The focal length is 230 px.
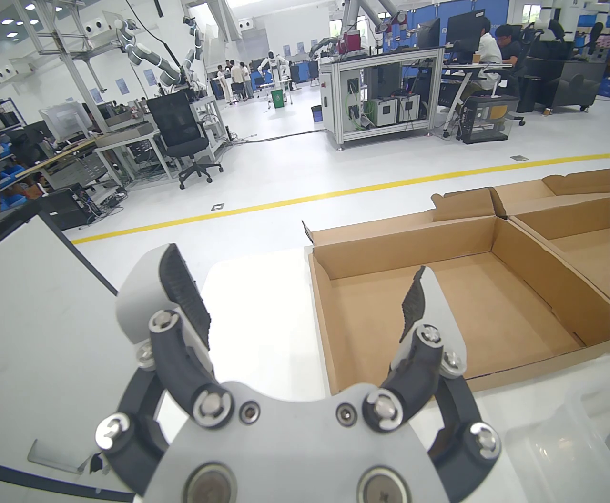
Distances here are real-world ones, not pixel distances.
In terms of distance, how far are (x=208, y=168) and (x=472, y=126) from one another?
335.6cm

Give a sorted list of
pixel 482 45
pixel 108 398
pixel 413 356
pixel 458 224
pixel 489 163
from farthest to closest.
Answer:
pixel 482 45 > pixel 489 163 > pixel 108 398 > pixel 458 224 > pixel 413 356

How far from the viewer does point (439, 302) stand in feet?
0.317

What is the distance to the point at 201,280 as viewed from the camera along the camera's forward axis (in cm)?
152.6

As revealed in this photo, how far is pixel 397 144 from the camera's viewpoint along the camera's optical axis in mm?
2739

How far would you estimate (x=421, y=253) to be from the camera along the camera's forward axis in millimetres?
387

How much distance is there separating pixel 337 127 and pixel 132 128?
275.3 centimetres

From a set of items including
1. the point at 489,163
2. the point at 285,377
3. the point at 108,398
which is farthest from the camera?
the point at 489,163

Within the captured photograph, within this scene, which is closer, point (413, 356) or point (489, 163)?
point (413, 356)

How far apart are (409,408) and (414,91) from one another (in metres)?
3.865

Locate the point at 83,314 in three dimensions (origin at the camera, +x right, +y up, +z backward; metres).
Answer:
(-0.432, -0.120, -0.435)

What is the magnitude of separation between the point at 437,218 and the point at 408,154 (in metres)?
2.355

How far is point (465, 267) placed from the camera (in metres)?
0.371

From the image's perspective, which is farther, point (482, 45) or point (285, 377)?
point (482, 45)

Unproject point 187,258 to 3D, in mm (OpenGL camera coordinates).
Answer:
(-853, -31, -1740)

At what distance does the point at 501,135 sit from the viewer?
94.31 inches

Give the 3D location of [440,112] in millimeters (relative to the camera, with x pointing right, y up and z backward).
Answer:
(1950, 1951, -2991)

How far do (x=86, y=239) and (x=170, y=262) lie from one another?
122.40 inches

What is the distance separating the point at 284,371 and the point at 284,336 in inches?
2.13

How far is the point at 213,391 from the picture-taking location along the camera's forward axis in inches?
2.41

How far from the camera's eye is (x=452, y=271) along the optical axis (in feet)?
1.215

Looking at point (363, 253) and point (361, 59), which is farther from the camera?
point (361, 59)

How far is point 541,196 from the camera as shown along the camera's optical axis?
531 mm
